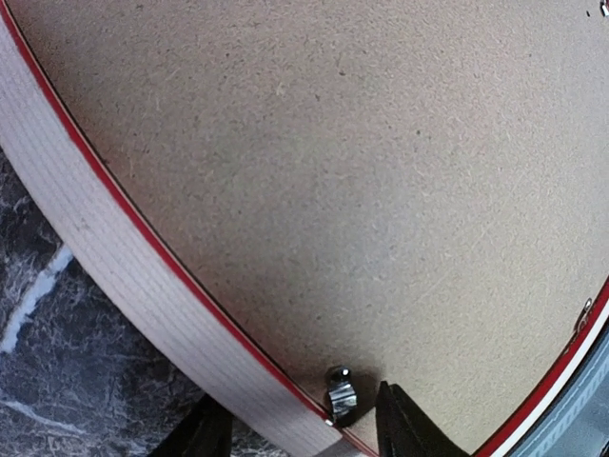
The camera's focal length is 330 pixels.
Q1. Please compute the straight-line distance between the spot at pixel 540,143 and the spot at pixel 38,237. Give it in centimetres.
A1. 17.5

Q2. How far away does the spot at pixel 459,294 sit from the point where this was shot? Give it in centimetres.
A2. 9.8

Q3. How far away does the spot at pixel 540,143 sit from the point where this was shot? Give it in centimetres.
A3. 10.0

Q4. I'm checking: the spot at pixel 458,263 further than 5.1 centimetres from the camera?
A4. Yes

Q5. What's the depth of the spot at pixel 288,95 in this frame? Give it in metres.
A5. 0.074

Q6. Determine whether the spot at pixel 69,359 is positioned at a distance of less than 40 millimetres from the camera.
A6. No

